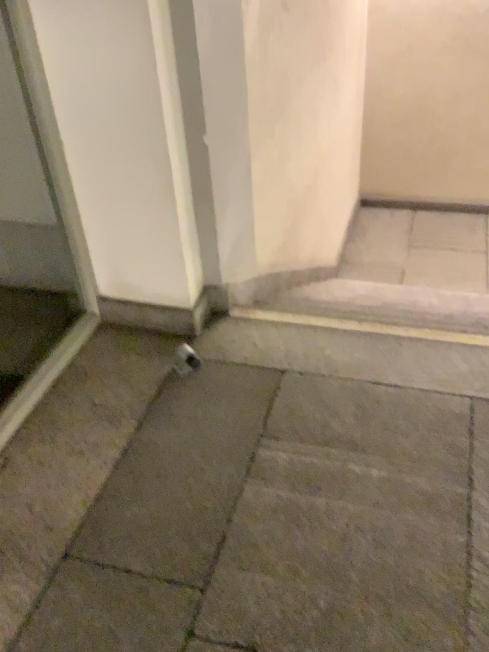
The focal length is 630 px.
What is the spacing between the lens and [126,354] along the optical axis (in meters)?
2.15

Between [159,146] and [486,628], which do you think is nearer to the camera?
[486,628]

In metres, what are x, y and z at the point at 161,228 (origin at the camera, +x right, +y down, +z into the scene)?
(-0.26, -0.31, 1.95)

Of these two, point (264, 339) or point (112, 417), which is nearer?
point (112, 417)

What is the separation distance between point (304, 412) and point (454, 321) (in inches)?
40.5

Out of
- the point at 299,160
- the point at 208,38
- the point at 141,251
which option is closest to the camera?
the point at 208,38

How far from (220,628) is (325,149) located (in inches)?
137

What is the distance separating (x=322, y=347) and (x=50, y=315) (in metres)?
1.04

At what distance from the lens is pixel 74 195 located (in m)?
1.98

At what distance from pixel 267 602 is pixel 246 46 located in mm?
1867

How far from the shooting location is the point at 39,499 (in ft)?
5.45

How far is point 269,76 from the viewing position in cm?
282

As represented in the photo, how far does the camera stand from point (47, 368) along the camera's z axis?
81.6 inches

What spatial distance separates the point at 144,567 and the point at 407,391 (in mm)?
920

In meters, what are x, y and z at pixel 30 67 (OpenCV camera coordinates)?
(-0.61, -0.73, 1.76)

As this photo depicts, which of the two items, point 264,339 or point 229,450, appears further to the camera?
point 264,339

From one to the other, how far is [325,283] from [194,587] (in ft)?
7.77

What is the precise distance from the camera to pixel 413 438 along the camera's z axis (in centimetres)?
175

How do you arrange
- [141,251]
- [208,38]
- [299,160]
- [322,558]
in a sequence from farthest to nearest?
[299,160]
[141,251]
[208,38]
[322,558]

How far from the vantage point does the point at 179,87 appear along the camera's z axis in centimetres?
177

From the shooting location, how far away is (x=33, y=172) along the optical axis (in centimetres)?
214

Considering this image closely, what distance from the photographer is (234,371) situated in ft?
6.70

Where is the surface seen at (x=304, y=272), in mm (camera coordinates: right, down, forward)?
(370, -330, 3832)
